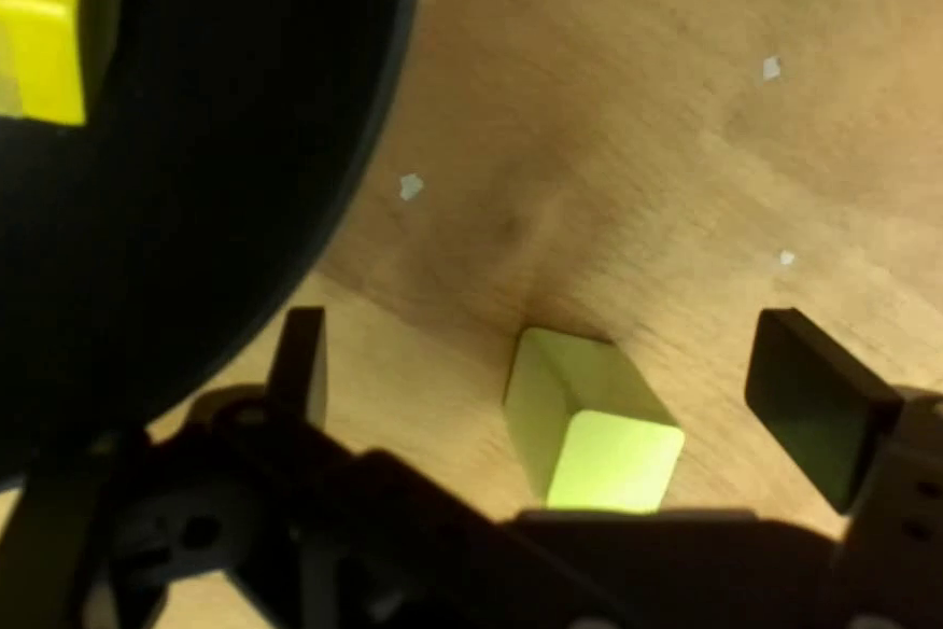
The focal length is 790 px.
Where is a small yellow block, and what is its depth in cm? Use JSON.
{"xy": [590, 424], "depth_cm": 16.7}
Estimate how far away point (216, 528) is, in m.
0.114
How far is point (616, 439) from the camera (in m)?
0.170
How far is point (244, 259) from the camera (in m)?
0.111
